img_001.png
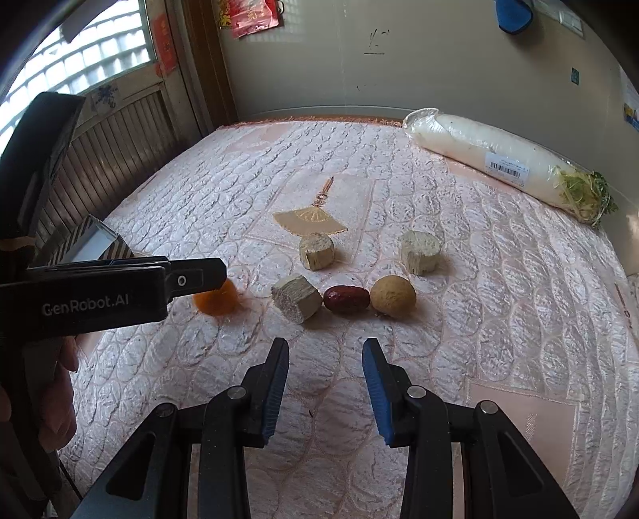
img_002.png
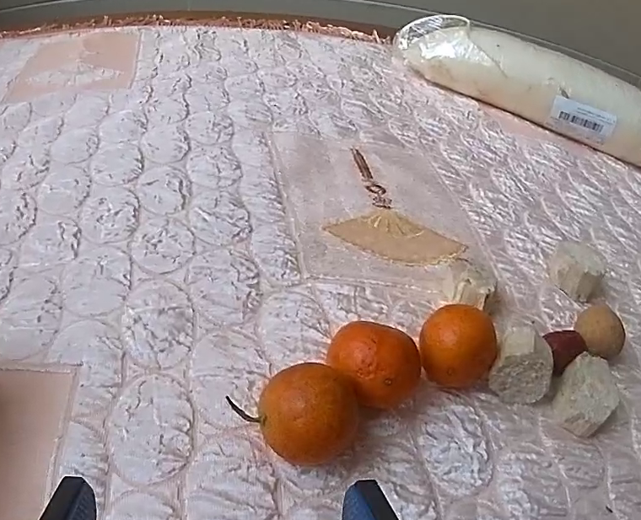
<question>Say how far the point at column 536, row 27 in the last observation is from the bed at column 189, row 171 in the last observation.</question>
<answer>approximately 71.7 cm</answer>
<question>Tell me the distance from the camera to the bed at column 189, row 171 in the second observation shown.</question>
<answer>approximately 28.3 cm</answer>
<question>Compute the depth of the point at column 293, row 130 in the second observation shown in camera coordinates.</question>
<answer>approximately 33.3 cm</answer>
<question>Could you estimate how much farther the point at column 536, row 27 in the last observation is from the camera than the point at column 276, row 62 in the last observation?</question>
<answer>approximately 31.5 cm</answer>
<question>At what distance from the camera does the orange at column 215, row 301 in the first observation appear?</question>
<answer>approximately 15.8 cm</answer>
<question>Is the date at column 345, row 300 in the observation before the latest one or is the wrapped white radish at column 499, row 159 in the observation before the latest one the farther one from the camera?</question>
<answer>the wrapped white radish</answer>
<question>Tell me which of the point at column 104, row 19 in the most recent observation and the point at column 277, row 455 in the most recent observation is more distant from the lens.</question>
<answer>the point at column 104, row 19 in the most recent observation</answer>
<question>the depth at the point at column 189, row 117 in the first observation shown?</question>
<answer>approximately 54.0 cm</answer>
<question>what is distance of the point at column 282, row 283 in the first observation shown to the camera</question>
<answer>approximately 15.0 cm</answer>
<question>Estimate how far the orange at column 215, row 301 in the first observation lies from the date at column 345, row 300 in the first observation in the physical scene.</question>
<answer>approximately 8.7 cm</answer>
